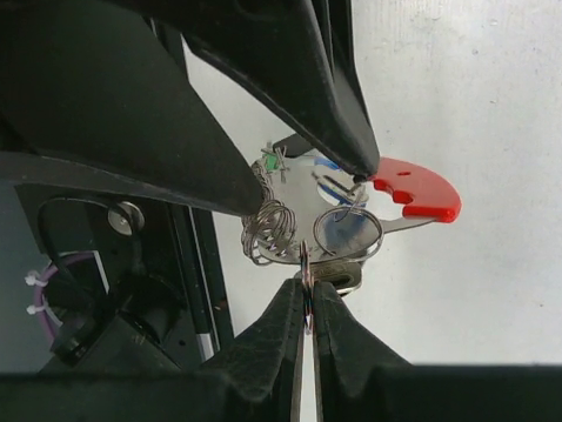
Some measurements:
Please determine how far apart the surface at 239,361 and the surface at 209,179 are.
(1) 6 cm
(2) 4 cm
1

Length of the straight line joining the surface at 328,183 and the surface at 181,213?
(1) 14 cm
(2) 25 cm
2

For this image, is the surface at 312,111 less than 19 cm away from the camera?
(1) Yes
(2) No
1

